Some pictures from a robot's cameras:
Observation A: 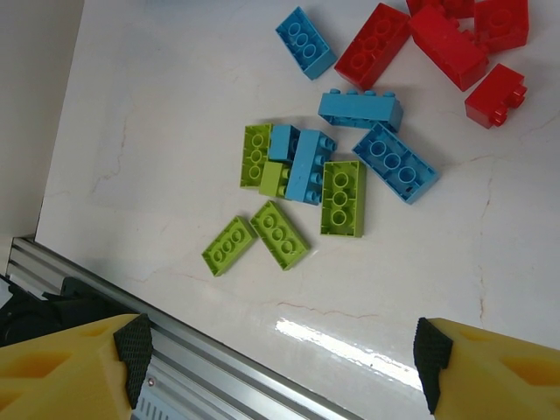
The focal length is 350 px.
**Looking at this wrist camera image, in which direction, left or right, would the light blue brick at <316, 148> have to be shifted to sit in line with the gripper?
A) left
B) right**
A

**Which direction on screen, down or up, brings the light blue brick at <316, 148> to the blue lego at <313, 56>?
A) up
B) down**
A

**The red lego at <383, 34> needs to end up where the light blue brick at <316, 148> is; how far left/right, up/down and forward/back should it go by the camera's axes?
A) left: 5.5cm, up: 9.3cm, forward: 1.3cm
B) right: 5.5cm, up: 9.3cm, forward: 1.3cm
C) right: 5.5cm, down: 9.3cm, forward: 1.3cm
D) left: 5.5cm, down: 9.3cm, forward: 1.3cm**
D

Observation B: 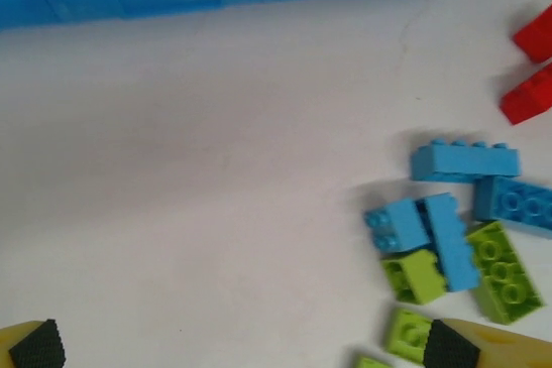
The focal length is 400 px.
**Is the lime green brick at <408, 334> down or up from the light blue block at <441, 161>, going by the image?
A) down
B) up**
A

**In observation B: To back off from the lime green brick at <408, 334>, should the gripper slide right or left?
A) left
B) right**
A

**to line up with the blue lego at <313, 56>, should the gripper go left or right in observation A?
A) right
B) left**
A

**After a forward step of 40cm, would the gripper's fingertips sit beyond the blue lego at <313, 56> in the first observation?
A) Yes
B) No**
A

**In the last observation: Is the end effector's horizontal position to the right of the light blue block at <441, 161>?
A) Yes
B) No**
B

